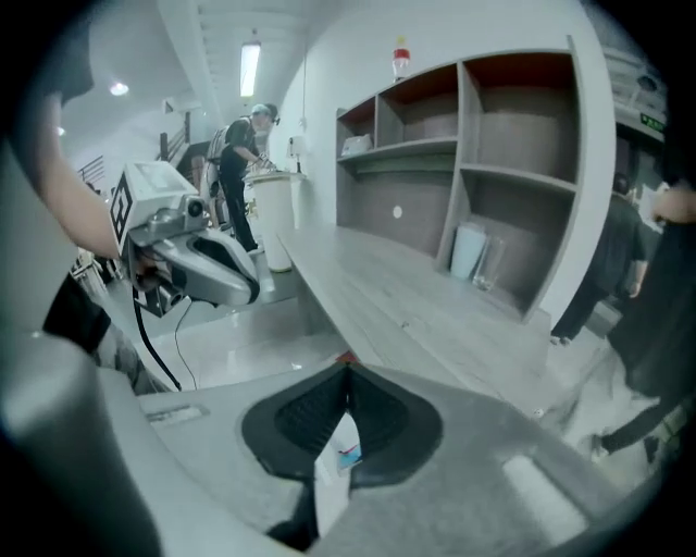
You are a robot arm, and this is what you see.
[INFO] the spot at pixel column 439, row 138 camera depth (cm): 29
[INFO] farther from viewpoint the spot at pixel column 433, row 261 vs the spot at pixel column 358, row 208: spot at pixel column 358, row 208
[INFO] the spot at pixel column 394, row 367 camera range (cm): 20
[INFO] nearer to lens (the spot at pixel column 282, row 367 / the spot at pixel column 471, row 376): spot at pixel column 471, row 376
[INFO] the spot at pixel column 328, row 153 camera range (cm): 95
